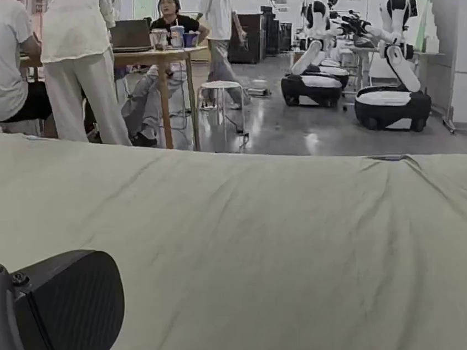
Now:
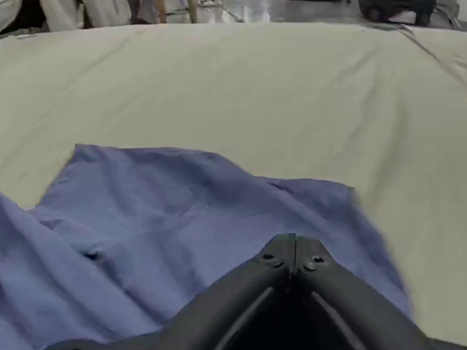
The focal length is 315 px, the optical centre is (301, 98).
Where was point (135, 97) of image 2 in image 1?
[166, 246]
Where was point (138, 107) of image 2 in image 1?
[172, 259]
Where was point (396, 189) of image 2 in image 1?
[421, 340]
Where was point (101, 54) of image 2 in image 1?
[119, 183]
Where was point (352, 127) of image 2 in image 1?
[377, 282]
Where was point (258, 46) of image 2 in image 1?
[277, 187]
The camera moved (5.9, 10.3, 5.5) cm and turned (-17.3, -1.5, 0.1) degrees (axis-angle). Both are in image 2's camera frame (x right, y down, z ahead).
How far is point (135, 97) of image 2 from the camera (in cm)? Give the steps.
Match in image 1: (166, 246)
Lens distortion: too large to triangulate
Estimated depth ≈ 48.0 cm
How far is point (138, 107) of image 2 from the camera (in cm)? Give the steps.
Match in image 1: (172, 259)
Lens distortion: too large to triangulate
Estimated depth ≈ 45.2 cm
